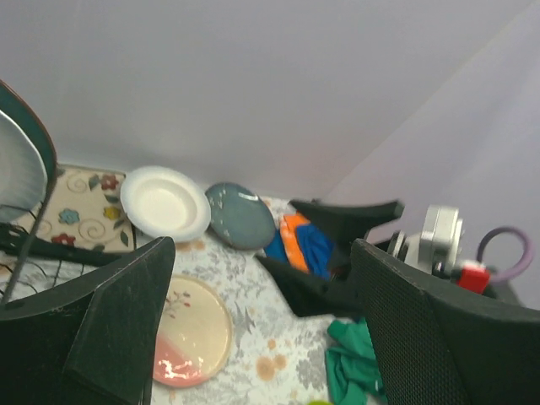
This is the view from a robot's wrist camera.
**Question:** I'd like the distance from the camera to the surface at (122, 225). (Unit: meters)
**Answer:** 0.678 m.

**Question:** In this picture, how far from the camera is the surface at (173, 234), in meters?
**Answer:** 0.711 m.

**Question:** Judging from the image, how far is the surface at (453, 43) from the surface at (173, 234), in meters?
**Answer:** 0.775 m.

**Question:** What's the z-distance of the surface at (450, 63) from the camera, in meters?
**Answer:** 0.811 m.

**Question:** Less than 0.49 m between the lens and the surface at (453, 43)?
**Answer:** Nope.

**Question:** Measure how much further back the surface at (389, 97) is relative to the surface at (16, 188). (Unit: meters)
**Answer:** 0.520 m.

